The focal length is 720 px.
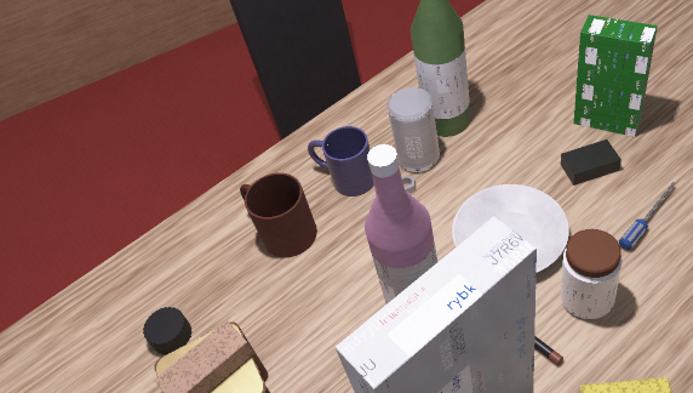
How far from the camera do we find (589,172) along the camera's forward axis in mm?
1018

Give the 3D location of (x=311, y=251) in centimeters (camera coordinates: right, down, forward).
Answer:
(-5.0, 8.0, 104.9)

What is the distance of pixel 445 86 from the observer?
1059mm

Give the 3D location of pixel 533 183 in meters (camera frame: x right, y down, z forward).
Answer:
(0.277, -0.019, 1.048)

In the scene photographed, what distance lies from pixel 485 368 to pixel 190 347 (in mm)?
346

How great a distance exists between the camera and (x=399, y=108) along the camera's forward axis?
1.026 metres

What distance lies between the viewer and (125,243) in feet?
7.828

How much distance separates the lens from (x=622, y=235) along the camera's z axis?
3.157 feet

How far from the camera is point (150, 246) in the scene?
111.4cm

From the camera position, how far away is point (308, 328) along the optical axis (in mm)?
969

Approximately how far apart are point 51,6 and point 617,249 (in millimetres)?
2452

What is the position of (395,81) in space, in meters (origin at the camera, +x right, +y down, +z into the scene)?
(0.086, -0.199, 1.246)

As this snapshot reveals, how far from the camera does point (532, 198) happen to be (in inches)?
39.78

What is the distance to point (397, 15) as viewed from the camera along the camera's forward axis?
2882 millimetres
